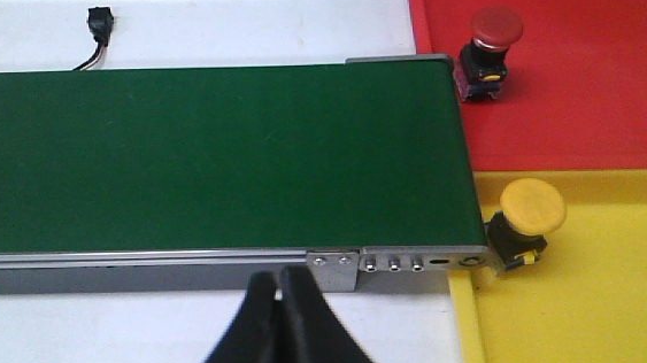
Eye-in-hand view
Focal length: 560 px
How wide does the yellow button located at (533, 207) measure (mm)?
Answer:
Maybe 36 mm.
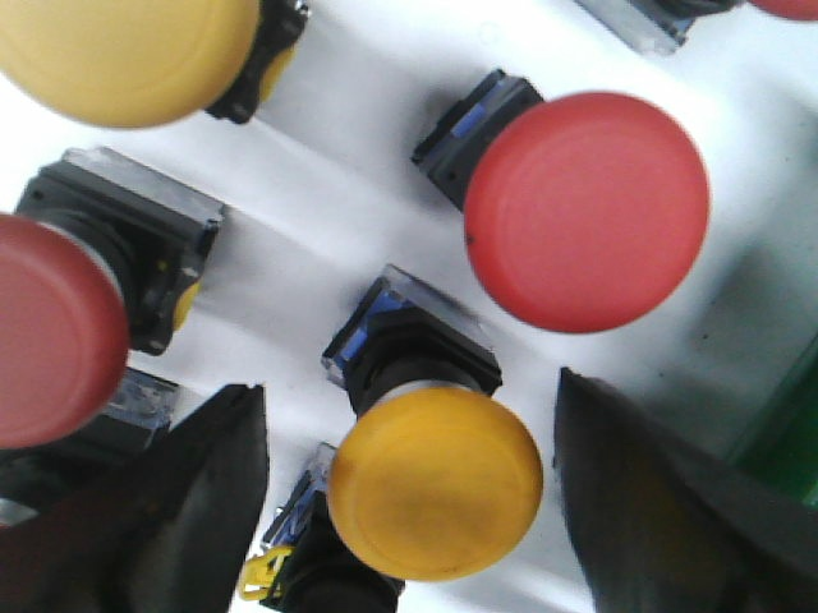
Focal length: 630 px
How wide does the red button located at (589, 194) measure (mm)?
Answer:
Maybe 37 mm.
